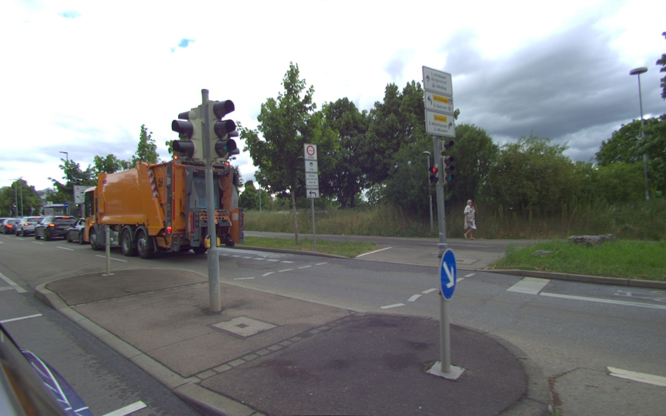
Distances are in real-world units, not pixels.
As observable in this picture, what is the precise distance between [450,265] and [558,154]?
10996 mm

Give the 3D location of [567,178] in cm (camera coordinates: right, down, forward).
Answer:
(1023, -120, 1477)

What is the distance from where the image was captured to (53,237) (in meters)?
22.0

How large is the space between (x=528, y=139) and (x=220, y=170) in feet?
44.6

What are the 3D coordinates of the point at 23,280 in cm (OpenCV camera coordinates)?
(-736, 174, 838)

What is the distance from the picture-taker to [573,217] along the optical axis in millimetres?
14603

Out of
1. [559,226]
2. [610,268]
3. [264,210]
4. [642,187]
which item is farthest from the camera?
[264,210]

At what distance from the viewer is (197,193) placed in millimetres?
11696

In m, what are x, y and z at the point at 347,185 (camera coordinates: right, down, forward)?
(1.68, -1.75, 29.58)

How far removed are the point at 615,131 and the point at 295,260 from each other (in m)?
47.7

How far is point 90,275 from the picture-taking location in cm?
903

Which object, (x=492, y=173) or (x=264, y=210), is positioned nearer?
(x=492, y=173)

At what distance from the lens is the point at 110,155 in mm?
31074

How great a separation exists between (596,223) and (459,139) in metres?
6.55

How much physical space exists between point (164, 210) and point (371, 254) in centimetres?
696

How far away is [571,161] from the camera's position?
16000 millimetres

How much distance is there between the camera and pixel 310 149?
43.8ft

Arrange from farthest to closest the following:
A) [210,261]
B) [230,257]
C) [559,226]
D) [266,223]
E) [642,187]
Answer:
1. [266,223]
2. [642,187]
3. [559,226]
4. [230,257]
5. [210,261]

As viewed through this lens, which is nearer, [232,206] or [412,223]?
[232,206]

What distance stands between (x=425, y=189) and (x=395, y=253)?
20.6 feet

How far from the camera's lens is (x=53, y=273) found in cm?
961

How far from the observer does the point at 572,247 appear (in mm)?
9260

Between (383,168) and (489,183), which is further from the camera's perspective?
(383,168)
